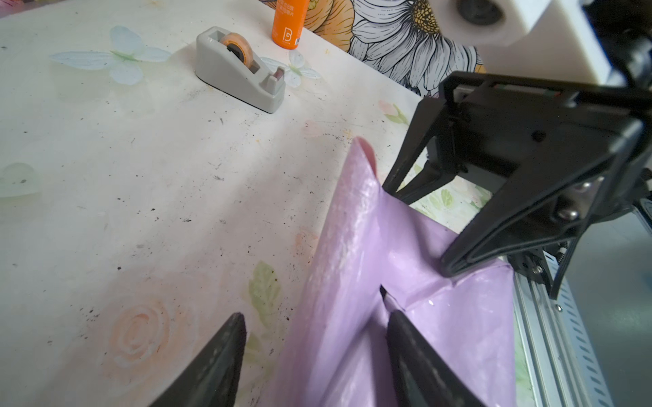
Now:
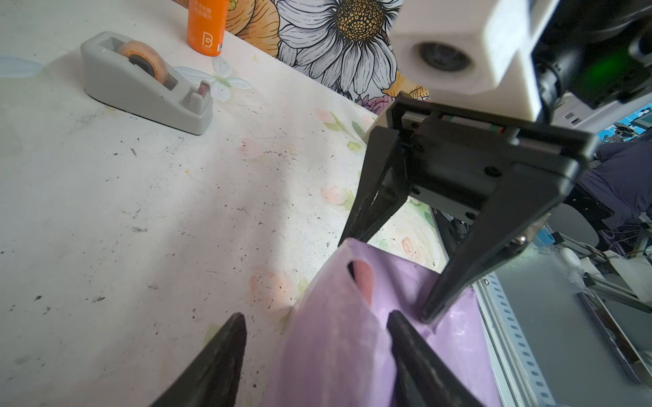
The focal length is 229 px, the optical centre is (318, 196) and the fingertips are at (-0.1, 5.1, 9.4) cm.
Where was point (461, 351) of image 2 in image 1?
[479, 309]
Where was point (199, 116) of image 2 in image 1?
[273, 96]
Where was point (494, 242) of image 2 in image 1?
[524, 199]
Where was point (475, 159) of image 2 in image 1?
[523, 125]
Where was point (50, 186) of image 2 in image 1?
[166, 137]
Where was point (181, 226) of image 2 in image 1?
[248, 182]
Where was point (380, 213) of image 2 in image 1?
[422, 184]
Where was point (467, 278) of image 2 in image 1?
[492, 236]
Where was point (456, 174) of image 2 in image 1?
[506, 146]
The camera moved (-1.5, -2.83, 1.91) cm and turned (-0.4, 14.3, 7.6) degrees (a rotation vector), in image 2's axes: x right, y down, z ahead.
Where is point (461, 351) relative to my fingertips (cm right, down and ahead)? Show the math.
Match in image 1: (479, 309)
Lens distortion: small
Corrected for the turn = (479, 309) rotated by (0.4, -14.3, -7.6) degrees = (416, 277)
Disparity in y = 277 - 351 = -74 px
Pixels from centre = 277 - 196 = 81 px
Depth = (focal length * move down - pixels from centre * move ahead) / disparity = (229 * (-2.83) - 81 * 1.91) / (-74) = (-648.07 - 154.71) / (-74) = -802.78 / (-74) = 10.8 cm
Right of the camera ≈ 6.7 cm
Down from the camera ≈ 6.8 cm
From the fingertips = (right, down, depth) - fingertips = (6.7, 6.8, 10.8) - (-0.1, 5.1, 9.4) = (6.8, 1.7, 1.4) cm
Between the fingers? no
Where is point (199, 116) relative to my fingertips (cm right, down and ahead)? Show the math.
Match in image 1: (273, 96)
Lens distortion: small, but non-square pixels can throw off triangulation
Depth by eye ≈ 26.7 cm
Right of the camera ≈ -13.7 cm
Down from the camera ≈ -8.7 cm
From the fingertips = (right, down, depth) - fingertips = (-13.7, -8.7, 26.7) - (-0.1, 5.1, 9.4) = (-13.6, -13.8, 17.3) cm
Between the fingers? no
